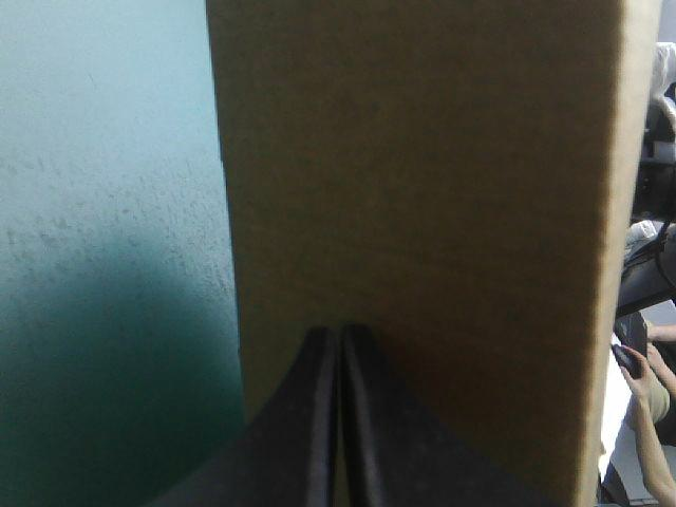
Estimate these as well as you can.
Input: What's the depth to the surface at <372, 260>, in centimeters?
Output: It's about 11.6 centimeters away.
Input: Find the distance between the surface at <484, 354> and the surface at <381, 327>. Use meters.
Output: Approximately 0.024 meters.
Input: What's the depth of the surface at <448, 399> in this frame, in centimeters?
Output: The camera is 11.2 centimeters from the surface at <448, 399>.
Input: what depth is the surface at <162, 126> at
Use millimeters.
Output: 434 millimeters.
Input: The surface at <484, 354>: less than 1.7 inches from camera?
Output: no
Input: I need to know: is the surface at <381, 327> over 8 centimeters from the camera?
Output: yes
